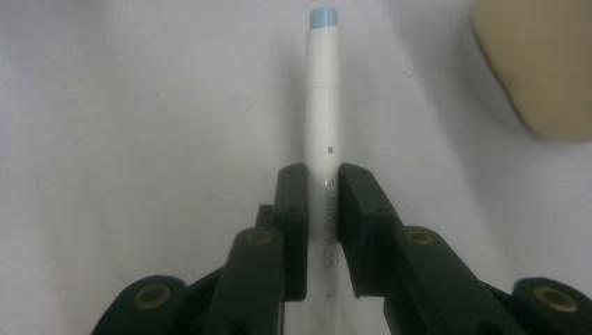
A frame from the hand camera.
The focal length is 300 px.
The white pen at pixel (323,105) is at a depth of 83 millimetres.
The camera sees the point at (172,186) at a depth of 127 millimetres.
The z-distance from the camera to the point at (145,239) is 124 millimetres.
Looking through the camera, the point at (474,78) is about 140 millimetres away.
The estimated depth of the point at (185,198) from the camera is 126 millimetres.
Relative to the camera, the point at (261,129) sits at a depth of 132 millimetres.
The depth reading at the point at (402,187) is 132 millimetres.
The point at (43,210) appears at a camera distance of 123 millimetres.
